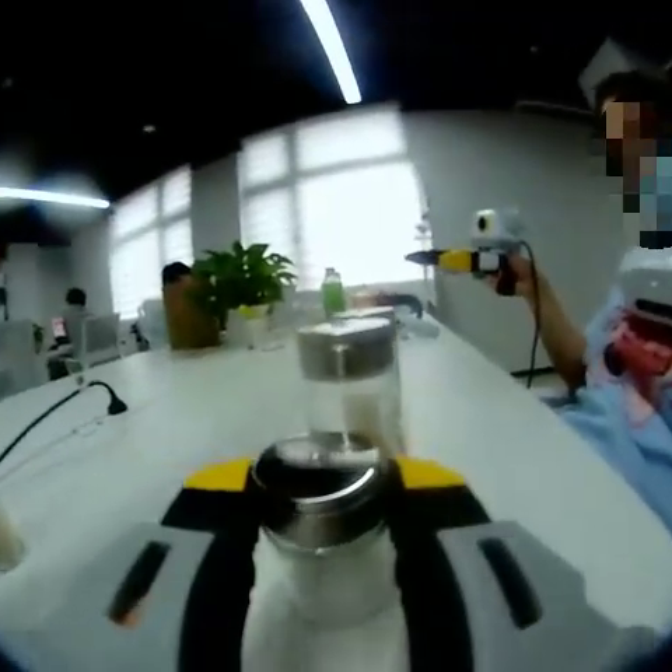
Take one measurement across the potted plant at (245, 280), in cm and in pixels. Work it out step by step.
Real size ≈ 34.9 cm
Edges: (195, 292), (291, 270)
Size in pixels = √((291 - 195)² + (292 - 270)²) = 98 px
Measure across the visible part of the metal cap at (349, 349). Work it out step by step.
Real size ≈ 5.2 cm
Edges: (298, 353), (393, 346)
Size in pixels = √((393 - 298)² + (353 - 346)²) = 95 px
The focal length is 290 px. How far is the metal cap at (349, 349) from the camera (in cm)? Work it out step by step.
Depth = focal length × real size / size in pixels = 290 × 5.2 / 95 = 15.9 cm
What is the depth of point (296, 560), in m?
0.125
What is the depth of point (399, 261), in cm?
239.9
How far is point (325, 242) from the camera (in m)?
2.548
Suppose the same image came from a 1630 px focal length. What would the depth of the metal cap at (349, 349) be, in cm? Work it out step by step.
Depth = focal length × real size / size in pixels = 1630 × 5.2 / 95 = 89.2 cm
